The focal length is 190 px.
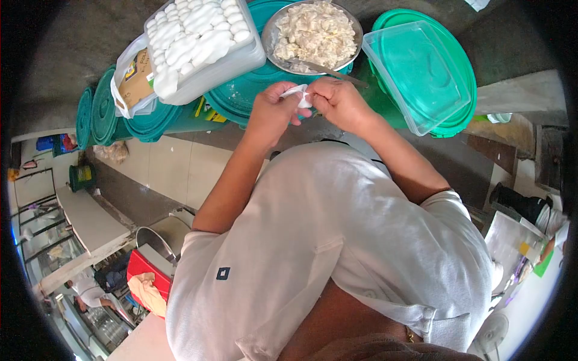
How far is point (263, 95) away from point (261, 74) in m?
0.23

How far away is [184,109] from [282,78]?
0.34 m

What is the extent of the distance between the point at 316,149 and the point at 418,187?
20.3 cm

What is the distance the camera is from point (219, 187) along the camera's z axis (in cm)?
31.2

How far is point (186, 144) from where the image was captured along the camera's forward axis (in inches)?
57.18

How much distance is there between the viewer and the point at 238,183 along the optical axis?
0.30 m

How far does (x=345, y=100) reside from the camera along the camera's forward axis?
259 mm

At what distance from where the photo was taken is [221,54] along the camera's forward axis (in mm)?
327

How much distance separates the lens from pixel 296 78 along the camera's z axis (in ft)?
1.50

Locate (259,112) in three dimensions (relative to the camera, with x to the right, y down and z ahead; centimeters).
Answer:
(-5.2, -9.8, 27.9)

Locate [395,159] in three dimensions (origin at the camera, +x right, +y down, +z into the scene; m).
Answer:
(0.177, -0.025, 0.280)

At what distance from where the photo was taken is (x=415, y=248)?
149mm

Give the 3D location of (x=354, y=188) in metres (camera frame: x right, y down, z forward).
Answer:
(0.082, 0.019, 0.232)

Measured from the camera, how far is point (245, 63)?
1.238ft

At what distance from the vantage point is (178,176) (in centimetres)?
153.5
